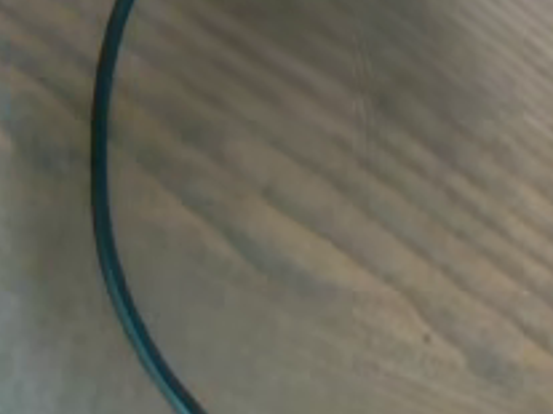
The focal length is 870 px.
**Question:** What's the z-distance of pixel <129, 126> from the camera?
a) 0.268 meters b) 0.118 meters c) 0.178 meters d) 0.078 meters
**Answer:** a

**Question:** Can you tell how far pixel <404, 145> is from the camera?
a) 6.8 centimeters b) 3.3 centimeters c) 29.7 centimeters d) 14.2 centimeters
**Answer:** c

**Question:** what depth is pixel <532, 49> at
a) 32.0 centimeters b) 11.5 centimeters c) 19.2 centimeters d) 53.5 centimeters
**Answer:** a

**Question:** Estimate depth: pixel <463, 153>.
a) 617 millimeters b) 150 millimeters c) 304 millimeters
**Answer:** c

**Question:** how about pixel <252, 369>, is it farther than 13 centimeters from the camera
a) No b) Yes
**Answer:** b

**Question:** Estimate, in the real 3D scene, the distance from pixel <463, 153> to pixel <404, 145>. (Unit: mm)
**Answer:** 23 millimeters

